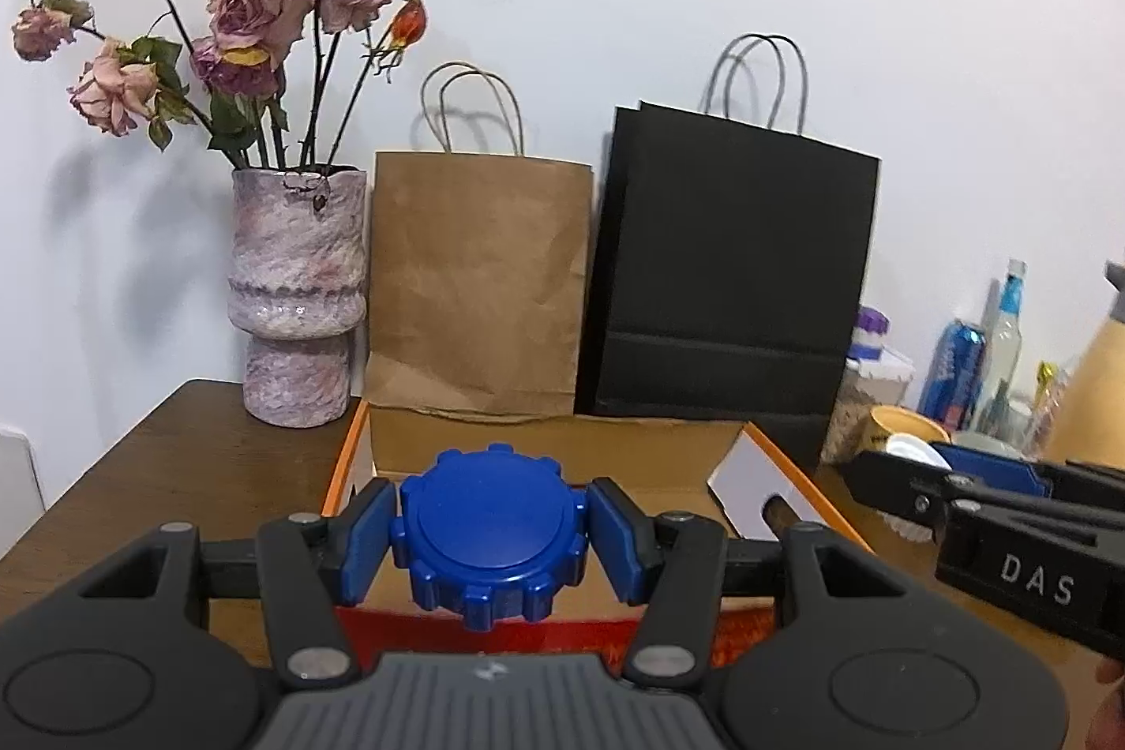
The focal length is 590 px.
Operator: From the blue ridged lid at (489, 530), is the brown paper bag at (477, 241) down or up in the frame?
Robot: up
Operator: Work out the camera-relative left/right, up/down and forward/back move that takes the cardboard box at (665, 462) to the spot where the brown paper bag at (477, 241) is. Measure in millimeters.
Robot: left: 163; up: 196; forward: 48
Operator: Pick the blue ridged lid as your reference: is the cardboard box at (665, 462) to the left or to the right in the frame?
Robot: right
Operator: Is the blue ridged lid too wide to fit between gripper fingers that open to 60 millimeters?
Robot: No.
